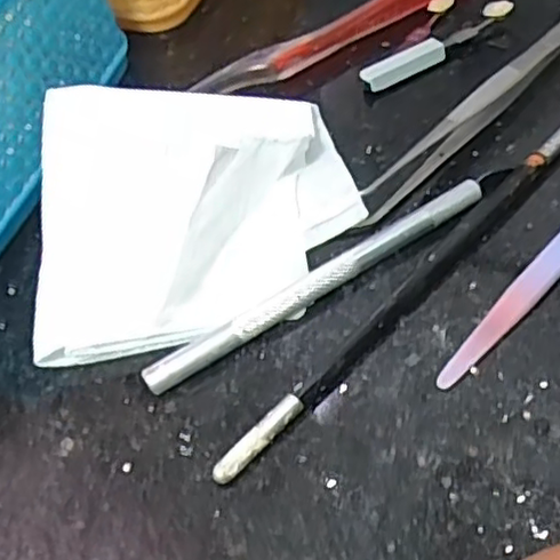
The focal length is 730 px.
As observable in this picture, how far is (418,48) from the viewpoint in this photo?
10.53 inches

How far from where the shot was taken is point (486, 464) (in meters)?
0.186

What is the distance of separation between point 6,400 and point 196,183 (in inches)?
3.28

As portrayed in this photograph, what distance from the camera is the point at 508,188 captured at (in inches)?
8.89

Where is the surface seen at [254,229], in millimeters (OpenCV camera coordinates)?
(-7, -16, 231)

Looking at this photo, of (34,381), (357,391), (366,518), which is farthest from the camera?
(34,381)

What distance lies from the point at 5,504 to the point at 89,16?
0.164 metres

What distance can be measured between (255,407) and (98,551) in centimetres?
5.2

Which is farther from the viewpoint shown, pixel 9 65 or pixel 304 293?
pixel 9 65

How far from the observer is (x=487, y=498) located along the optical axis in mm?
181

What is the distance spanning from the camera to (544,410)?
19.0 centimetres

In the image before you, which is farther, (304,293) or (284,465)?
(304,293)

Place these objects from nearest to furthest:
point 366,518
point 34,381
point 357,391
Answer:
point 366,518, point 357,391, point 34,381

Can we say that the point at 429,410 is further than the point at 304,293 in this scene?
No

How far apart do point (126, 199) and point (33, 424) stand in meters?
0.072

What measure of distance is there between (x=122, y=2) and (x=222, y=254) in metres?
0.125

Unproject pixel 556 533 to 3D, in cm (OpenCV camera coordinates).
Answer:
(6.8, 6.3, 17.3)

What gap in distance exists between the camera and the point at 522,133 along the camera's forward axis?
24.6 centimetres

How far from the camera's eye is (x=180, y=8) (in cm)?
30.3

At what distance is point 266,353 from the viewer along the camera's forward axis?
21.8 centimetres

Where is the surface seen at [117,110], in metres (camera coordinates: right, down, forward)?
(-0.050, -0.054, 0.250)

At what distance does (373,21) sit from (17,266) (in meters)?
0.154

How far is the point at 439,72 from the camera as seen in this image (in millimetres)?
269
